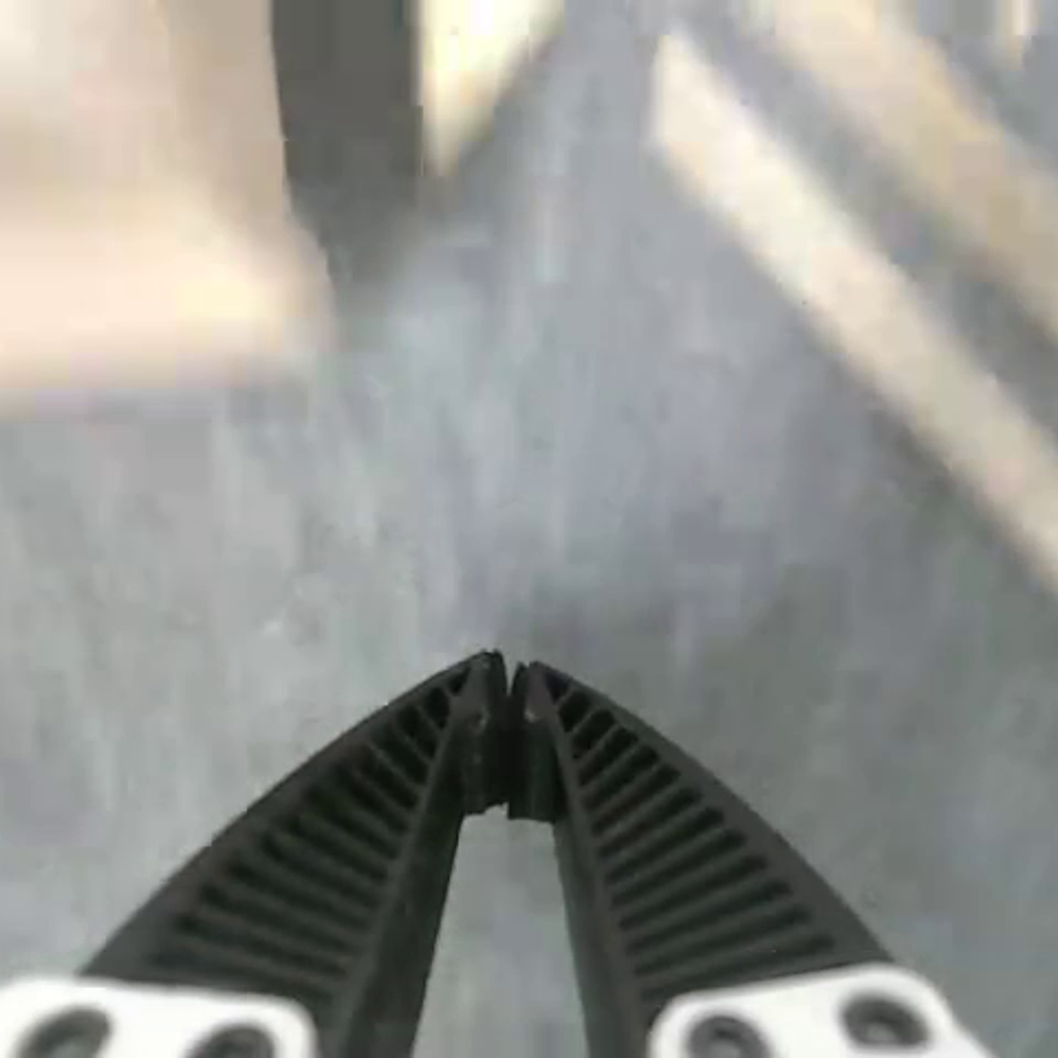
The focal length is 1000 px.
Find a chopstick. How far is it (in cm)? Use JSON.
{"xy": [962, 395], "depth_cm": 15.3}
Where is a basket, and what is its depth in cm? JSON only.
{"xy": [69, 210], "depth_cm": 15.8}
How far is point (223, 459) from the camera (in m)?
0.15
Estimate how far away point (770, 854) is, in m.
0.09
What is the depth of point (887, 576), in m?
0.15
